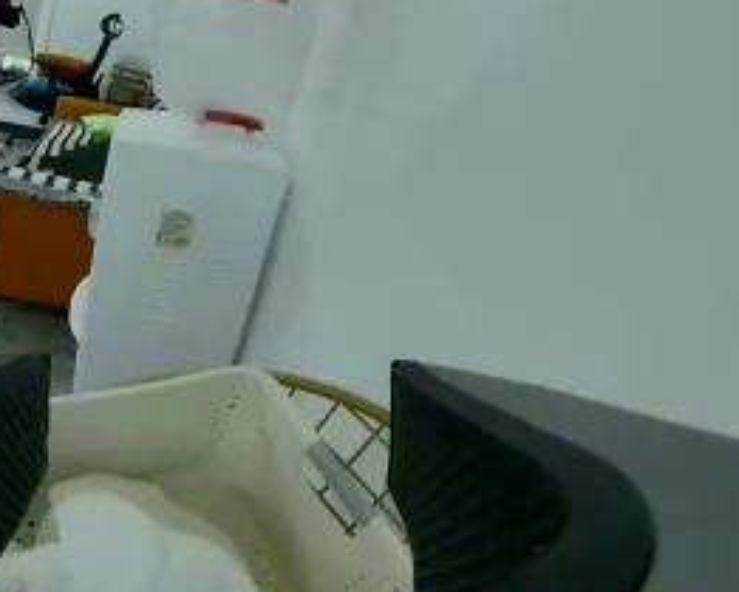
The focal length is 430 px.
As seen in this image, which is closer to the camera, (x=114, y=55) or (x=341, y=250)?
(x=341, y=250)

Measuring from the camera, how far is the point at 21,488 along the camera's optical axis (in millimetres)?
70

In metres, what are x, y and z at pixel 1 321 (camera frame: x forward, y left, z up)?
(1.037, 1.093, -0.160)

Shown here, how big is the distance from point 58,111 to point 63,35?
3.328 ft

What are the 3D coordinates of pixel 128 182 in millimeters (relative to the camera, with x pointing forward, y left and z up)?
(512, 326, 144)

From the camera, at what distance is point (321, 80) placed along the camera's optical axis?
586 millimetres

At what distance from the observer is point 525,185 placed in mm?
335

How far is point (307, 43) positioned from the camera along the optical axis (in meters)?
0.60

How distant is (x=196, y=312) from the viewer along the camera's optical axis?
2.190 ft

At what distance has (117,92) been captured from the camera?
2.34 metres

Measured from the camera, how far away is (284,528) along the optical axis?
0.36 meters

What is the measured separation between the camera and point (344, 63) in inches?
21.23

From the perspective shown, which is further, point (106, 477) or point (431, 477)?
point (106, 477)

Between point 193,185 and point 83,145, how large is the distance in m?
1.63

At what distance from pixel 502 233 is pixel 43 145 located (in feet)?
6.74

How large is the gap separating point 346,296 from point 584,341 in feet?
0.91

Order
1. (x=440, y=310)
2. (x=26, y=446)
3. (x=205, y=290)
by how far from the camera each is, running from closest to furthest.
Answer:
(x=26, y=446), (x=440, y=310), (x=205, y=290)

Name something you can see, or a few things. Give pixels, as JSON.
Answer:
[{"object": "basket", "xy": [338, 582]}]
